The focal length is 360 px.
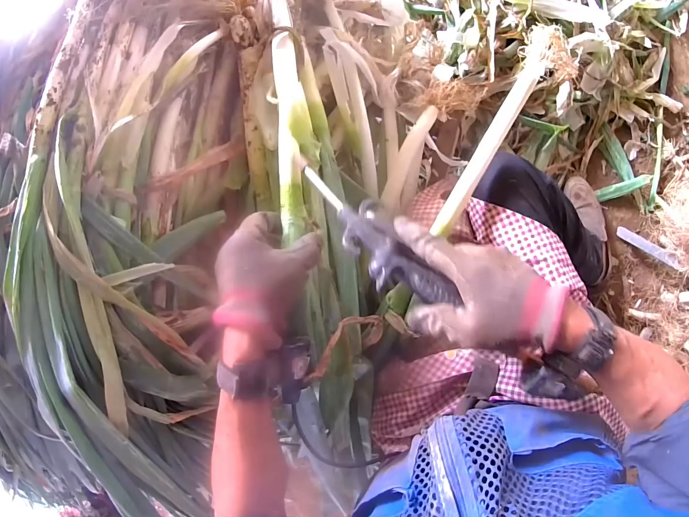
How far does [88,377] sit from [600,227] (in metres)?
0.931

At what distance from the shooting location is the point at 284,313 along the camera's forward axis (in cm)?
32.2

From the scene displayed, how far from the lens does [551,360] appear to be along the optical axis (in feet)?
0.912

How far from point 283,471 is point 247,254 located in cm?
22.2

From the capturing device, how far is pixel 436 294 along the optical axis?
30.7 centimetres

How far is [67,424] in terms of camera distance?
282 mm

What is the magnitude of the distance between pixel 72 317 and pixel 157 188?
0.187 metres

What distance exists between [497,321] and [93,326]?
37.8 cm

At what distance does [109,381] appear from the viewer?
0.301m

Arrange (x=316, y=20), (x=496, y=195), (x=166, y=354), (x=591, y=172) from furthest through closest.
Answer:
(x=591, y=172) → (x=316, y=20) → (x=496, y=195) → (x=166, y=354)

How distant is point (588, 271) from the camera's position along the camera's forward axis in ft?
1.841

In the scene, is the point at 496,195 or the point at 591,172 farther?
the point at 591,172

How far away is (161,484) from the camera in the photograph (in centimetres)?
34.3

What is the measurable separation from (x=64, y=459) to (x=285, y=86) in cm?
72.7

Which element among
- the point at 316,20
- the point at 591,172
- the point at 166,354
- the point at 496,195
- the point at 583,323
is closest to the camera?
the point at 583,323

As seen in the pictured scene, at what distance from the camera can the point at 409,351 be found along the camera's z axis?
0.457m

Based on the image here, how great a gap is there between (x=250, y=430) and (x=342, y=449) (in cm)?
25.2

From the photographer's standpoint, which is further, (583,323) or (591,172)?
(591,172)

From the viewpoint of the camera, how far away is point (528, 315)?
0.249m

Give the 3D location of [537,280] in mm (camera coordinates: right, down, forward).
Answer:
(160, 19, 267)

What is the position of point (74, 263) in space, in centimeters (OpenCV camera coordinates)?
(-26.9, 0.7, 28.6)

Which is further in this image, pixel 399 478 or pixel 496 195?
pixel 496 195

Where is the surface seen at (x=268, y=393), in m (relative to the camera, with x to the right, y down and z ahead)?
(-0.069, 0.127, 0.316)
